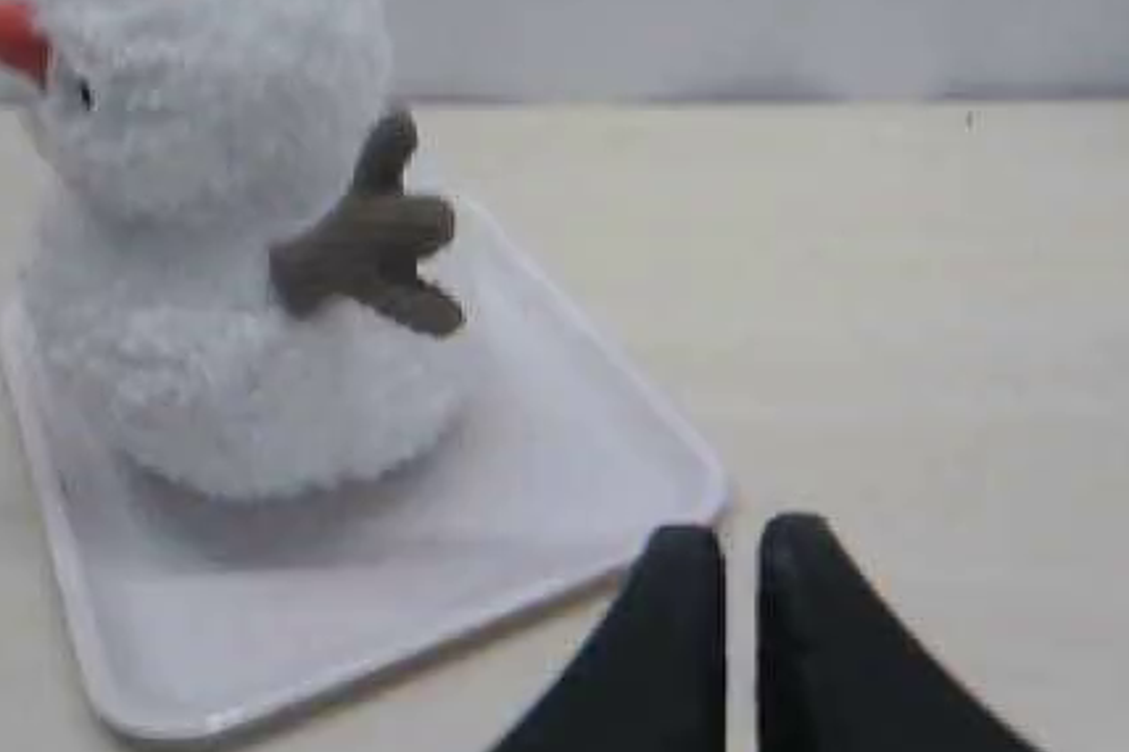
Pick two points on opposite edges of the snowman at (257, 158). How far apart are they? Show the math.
Actual size: about 11.0 cm
Edges: (37, 231), (404, 111)
Size in pixels = sqrt((404 - 37)^2 + (231 - 111)^2) = 386 px
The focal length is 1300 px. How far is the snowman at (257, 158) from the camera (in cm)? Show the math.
Distance = focal length * actual size / size in pixels = 1300 * 11.0 / 386 = 37.0 cm
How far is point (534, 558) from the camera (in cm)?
40.7
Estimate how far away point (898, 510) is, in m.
0.43
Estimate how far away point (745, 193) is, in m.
0.62
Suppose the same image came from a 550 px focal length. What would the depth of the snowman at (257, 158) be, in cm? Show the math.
Distance = focal length * actual size / size in pixels = 550 * 11.0 / 386 = 15.7 cm
